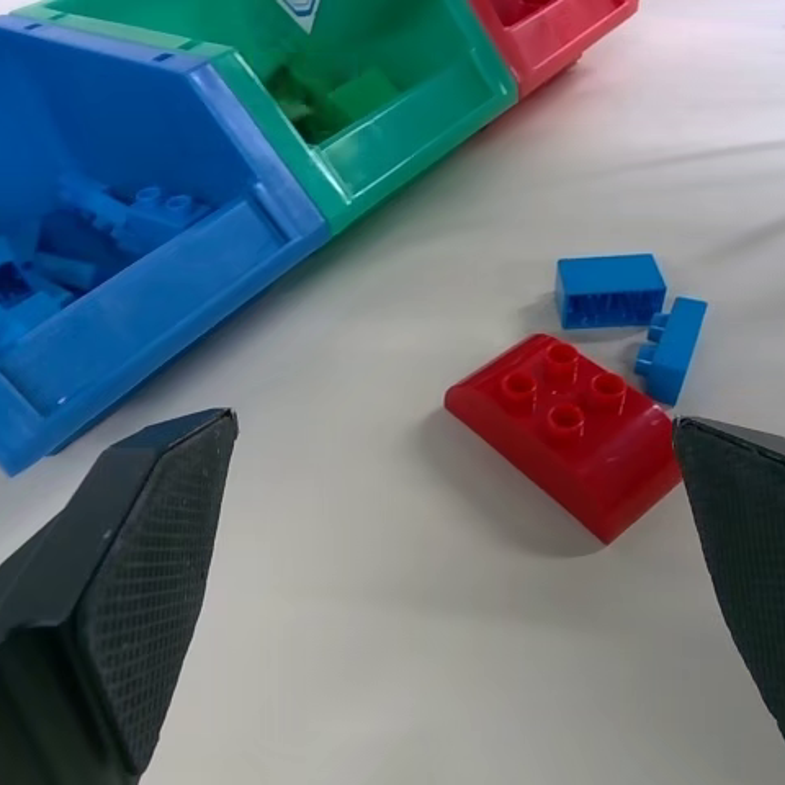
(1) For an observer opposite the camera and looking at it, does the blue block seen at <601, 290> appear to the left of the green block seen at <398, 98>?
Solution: Yes.
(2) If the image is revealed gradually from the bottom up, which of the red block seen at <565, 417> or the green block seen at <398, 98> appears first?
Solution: The red block.
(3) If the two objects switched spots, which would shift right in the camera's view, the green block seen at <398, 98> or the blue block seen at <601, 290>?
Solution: The green block.
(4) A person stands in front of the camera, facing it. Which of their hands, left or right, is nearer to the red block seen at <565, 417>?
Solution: Left.
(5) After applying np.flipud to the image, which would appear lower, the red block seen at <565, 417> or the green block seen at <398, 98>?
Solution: The green block.
